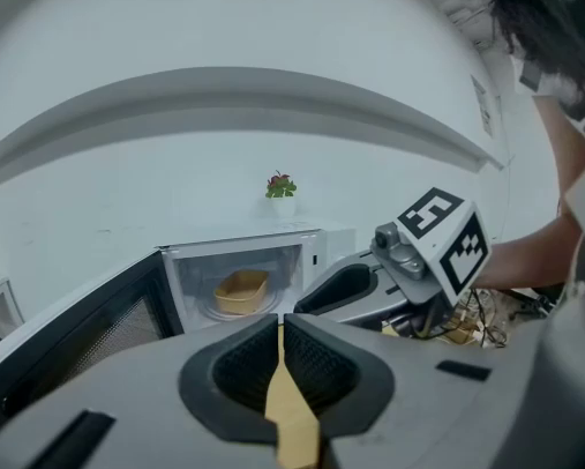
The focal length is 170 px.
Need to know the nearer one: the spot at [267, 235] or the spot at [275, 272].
spot at [267, 235]
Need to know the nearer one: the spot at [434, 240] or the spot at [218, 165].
spot at [434, 240]
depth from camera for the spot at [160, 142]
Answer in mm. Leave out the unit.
493
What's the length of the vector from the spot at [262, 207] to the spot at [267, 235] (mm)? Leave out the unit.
323
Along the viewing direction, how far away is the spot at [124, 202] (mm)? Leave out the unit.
490
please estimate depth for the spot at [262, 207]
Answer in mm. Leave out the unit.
659
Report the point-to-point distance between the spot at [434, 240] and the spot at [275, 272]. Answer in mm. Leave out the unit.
536
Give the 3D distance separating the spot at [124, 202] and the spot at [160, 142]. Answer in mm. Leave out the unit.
275
